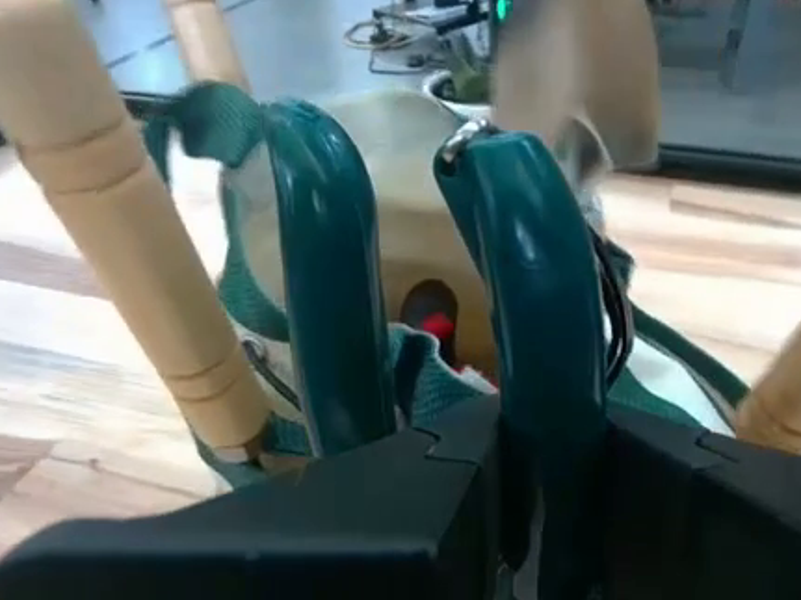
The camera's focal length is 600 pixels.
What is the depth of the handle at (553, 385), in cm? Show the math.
True span ≈ 6.2 cm
Edge pixels: (496, 136), (595, 563)
Apparent span = √((595 − 496)² + (563 − 136)²) = 438 px
Depth = focal length × true span / apparent span = 600 × 6.2 / 438 = 8.5 cm
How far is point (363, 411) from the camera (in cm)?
9.6
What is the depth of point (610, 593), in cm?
8.2
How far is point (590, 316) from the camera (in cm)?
8.2
